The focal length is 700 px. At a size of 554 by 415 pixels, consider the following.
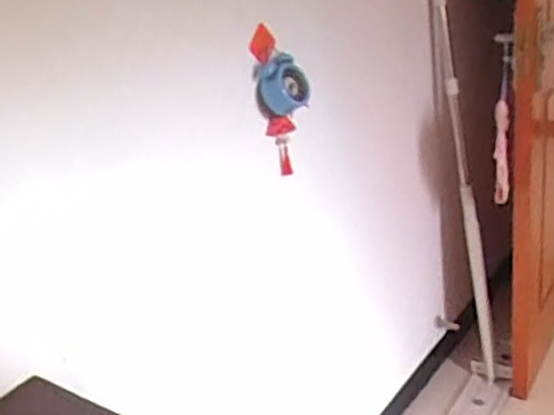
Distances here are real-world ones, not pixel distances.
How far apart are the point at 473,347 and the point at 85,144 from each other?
115.9 cm

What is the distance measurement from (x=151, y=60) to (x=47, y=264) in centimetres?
68.2

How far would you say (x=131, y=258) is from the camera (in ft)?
5.622

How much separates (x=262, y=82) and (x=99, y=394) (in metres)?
1.173

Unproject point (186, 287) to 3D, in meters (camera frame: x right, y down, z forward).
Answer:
(-0.234, 0.206, 1.820)

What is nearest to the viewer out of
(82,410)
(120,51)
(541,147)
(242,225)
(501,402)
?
(82,410)

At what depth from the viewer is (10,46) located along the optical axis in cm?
128.0

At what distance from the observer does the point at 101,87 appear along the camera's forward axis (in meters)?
1.311

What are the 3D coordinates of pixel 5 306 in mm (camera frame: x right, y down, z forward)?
(-703, 256, 1806)

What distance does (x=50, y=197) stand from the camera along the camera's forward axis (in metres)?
1.542

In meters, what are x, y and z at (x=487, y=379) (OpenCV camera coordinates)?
(0.560, 0.457, 1.890)

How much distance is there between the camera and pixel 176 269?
1.759 meters

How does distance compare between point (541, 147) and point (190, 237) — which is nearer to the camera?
point (190, 237)

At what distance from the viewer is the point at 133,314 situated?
6.186 ft

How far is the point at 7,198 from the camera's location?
1.555 meters

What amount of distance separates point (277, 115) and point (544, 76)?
27.44 inches

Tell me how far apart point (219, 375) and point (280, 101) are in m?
0.985

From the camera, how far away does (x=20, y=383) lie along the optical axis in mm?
899

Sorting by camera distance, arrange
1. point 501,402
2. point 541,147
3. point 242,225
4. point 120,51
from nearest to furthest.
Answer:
point 120,51
point 242,225
point 501,402
point 541,147

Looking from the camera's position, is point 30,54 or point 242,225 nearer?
point 30,54

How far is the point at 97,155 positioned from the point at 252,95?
44.3 centimetres

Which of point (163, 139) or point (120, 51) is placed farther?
point (163, 139)

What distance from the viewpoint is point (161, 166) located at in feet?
4.793
